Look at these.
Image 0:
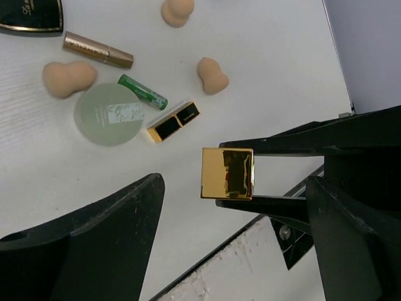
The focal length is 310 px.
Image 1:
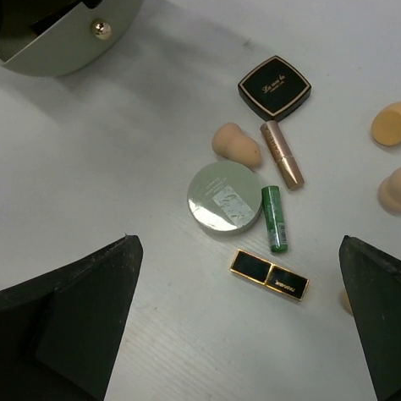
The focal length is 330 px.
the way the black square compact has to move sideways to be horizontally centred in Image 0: right.
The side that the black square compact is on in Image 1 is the right.
